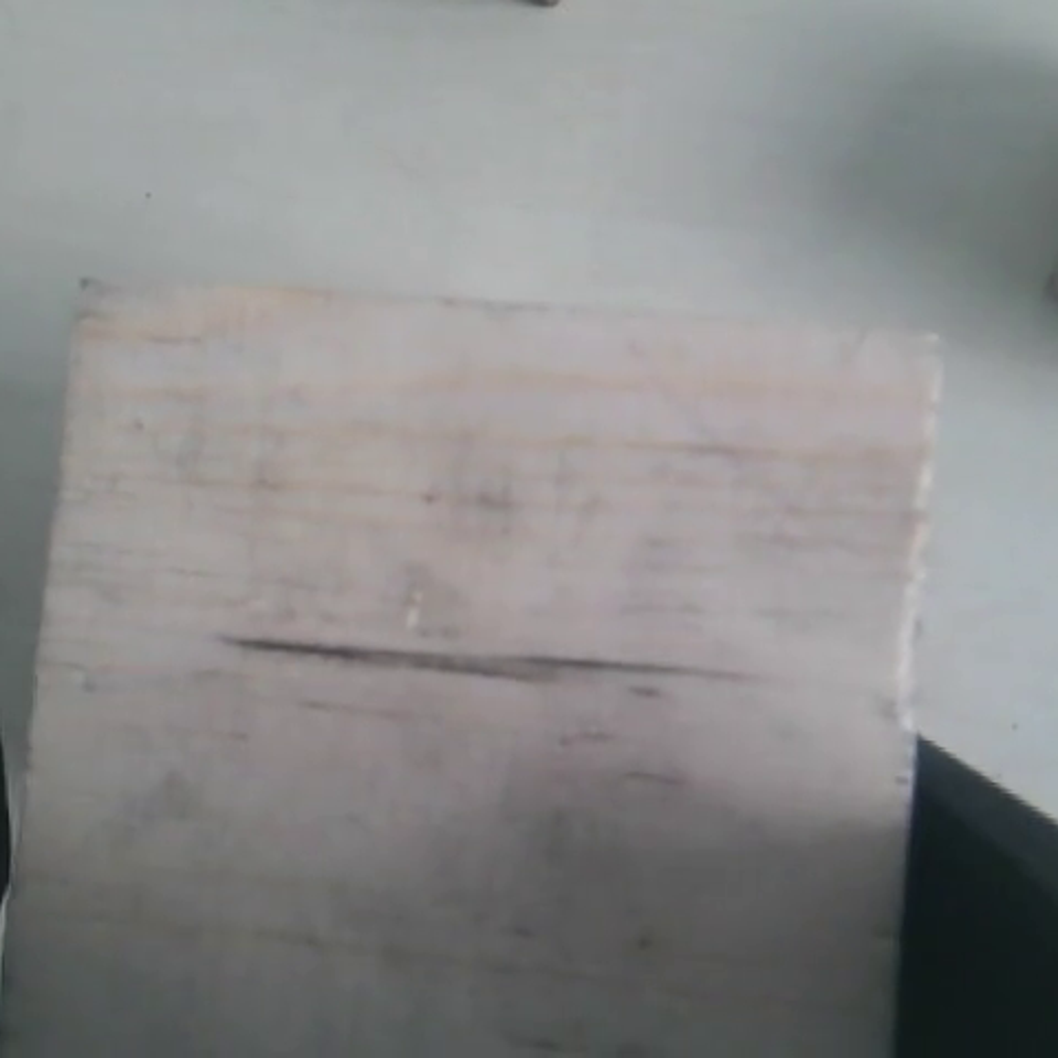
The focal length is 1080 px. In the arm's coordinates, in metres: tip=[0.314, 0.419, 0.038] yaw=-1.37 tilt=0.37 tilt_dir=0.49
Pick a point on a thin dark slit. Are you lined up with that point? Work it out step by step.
Thin dark slit: pixel (477, 662)
Where the gripper would land: (401, 774)
Error right in the picture ≈ 0.008 m
Error up in the picture ≈ 0.017 m
Picture right, in the arm's axes = (cos(yaw), sin(yaw)) = (cos(-1.37), sin(-1.37)) = (0.199, -0.980)
Picture up, in the arm's axes = (-sin(yaw), cos(yaw)) = (0.980, 0.199)
Move = error right × picture right + error up × picture up = 0.008 × (0.199, -0.980) + 0.017 × (0.980, 0.199) = (0.018, -0.004) m
Target = tip + move = (0.314, 0.419) + (0.018, -0.004) = (0.332, 0.415) m
Length of the move = √(0.018² + (-0.004)²) = 0.018 m
Lined up (within 0.02 m)? 0.018 < 0.02, so yes
